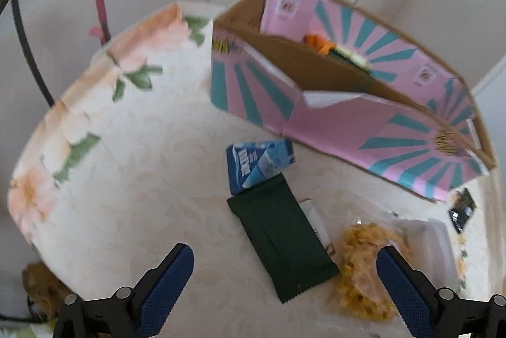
The real-world length of the dark green packet at (284, 242) comes to approximately 9.5 cm.
The dark green packet at (284, 242) measures 4.8 cm across.
The estimated distance from the floral tablecloth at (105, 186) to the blue packet at (255, 163) is 14.1 cm.
